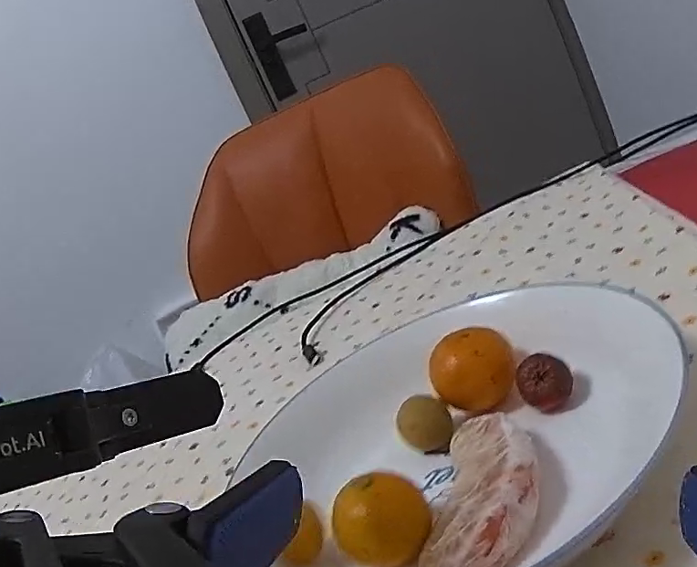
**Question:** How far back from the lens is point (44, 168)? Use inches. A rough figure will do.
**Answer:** Estimated at 70 inches.

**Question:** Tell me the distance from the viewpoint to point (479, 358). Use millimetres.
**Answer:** Point (479, 358) sits about 304 millimetres away.

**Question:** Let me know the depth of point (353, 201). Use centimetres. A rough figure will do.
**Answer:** I'd estimate 101 centimetres.

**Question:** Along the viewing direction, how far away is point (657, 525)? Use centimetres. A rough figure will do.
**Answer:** I'd estimate 21 centimetres.

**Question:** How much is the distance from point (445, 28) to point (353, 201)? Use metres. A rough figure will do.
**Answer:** Roughly 0.91 metres in a straight line.

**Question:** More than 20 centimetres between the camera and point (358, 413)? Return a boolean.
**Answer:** true

